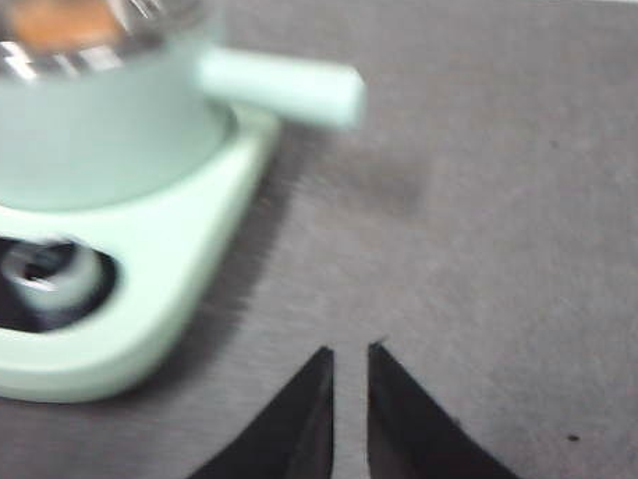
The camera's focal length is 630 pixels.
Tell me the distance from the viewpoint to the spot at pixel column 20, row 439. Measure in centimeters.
29.6 cm.
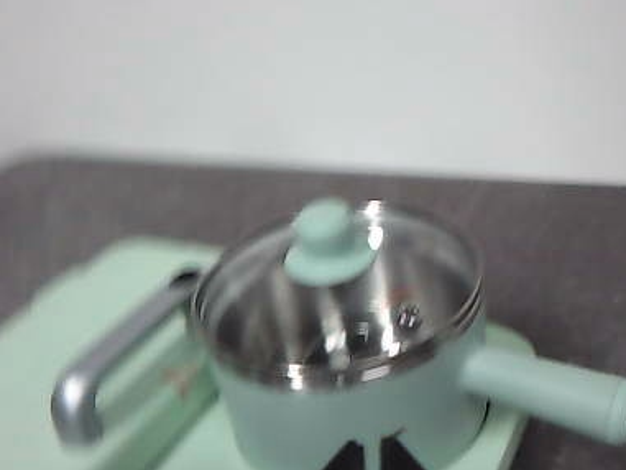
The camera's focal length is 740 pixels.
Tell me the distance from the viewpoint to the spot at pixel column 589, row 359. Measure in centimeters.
51.6 cm.
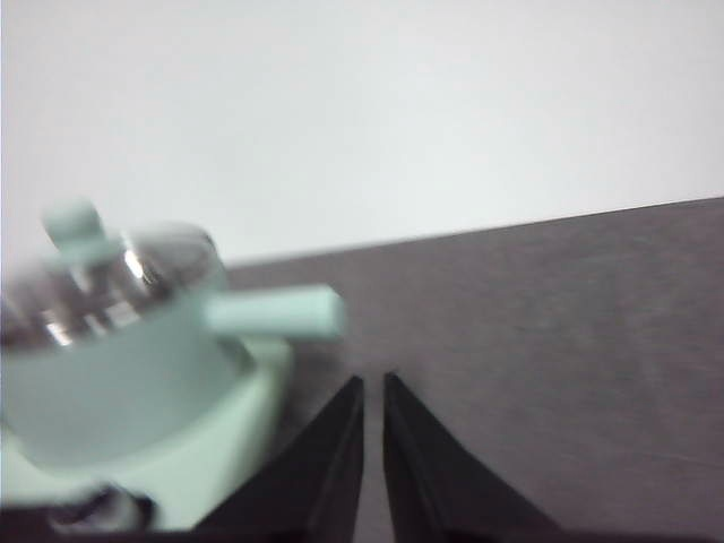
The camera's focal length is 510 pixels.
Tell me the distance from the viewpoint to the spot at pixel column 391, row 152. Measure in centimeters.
70.8 cm.
